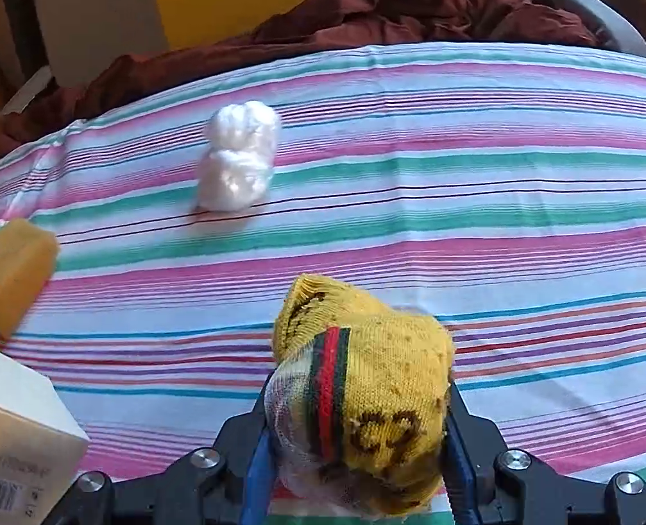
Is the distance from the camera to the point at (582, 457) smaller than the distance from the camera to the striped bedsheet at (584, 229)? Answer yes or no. Yes.
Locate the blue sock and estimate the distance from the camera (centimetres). Blue sock not found.
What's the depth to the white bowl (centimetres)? Not in the image.
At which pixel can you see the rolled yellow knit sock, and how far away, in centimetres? (369, 396), 8.6 centimetres
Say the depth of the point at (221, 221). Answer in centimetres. 21.7 centimetres.
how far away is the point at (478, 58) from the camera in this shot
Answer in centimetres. 28.3 centimetres.
